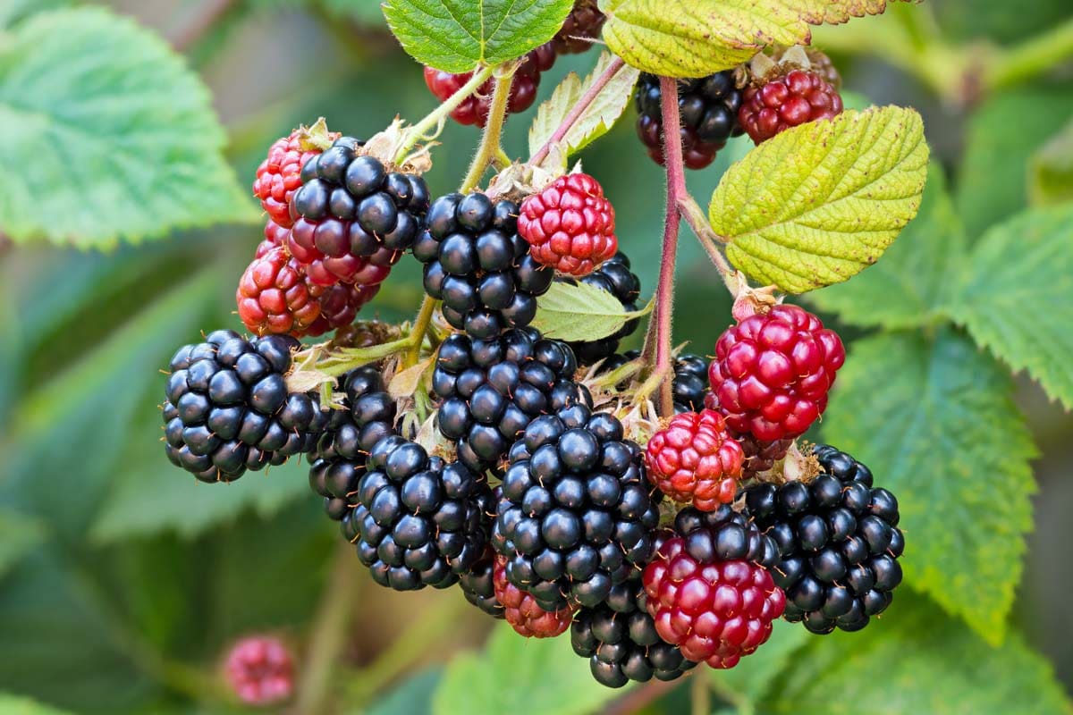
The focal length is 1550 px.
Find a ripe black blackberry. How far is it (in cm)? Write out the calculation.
Position in the image: (573, 510)
Opposite edges: (567, 605), (584, 405)
Apparent size = √((584 − 567)² + (605 − 405)²) = 201 px
Physical size ≈ 2.3 cm
Distance from the camera = focal length × physical size ÷ apparent size = 1550 × 2.3 ÷ 201 = 17.7 cm
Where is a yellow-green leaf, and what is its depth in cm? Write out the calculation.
Position in the image: (823, 197)
Opposite edges: (726, 253), (922, 139)
Apparent size = √((922 − 726)² + (253 − 139)²) = 227 px
Physical size ≈ 2.7 cm
Distance from the camera = focal length × physical size ÷ apparent size = 1550 × 2.7 ÷ 227 = 18.4 cm
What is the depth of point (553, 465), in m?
0.178
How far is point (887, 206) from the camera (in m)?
0.187
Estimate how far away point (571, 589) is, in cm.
18.1
